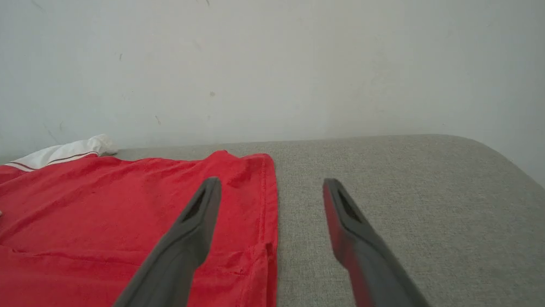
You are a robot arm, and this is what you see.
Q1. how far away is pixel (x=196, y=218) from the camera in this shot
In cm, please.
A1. 8.5 centimetres

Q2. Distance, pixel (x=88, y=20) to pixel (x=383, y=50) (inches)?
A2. 20.0 inches

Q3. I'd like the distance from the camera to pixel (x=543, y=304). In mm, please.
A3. 178 millimetres

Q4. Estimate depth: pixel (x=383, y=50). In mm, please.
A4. 453 millimetres

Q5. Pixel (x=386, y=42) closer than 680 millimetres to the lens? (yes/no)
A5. yes

